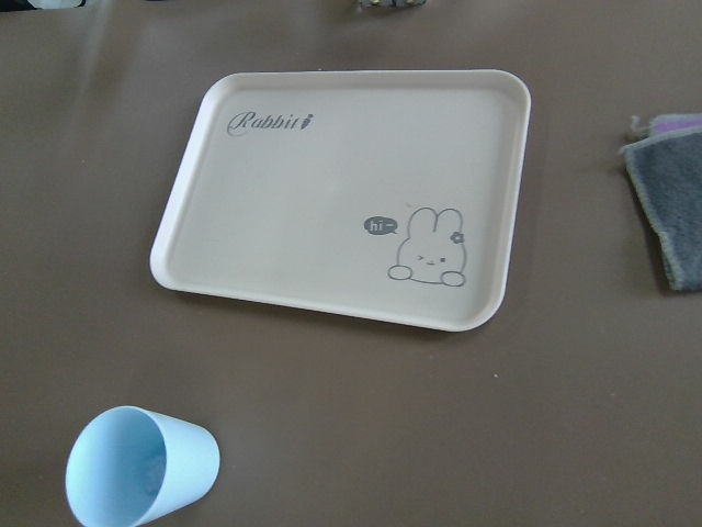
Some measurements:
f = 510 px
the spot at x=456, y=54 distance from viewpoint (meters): 0.45
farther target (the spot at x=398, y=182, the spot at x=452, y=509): spot at x=398, y=182
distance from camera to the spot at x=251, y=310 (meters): 0.42
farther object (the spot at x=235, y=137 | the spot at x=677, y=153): spot at x=235, y=137
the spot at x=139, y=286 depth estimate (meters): 0.46
